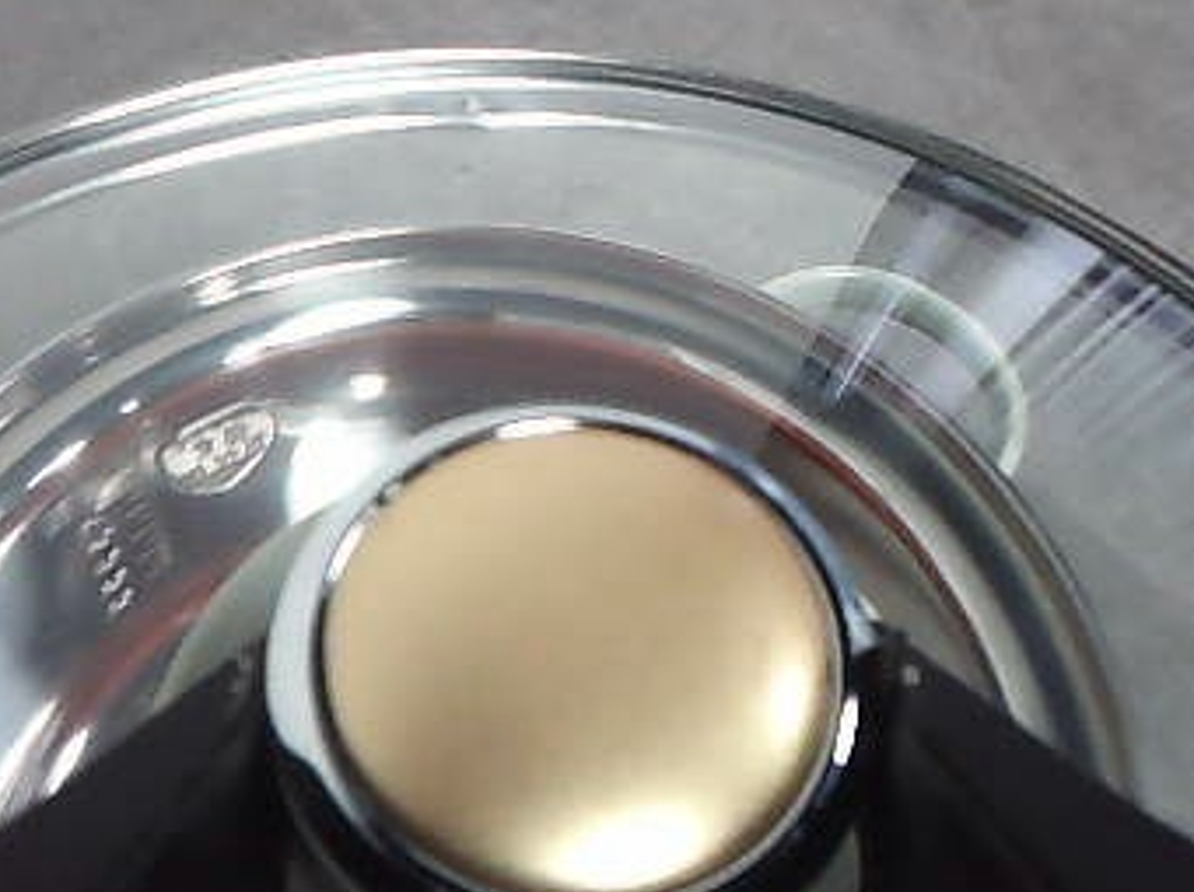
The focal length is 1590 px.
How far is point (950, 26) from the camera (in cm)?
60.8
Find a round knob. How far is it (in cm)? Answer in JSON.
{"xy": [582, 638], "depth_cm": 11.0}
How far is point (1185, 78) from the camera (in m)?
0.595
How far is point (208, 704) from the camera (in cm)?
11.4
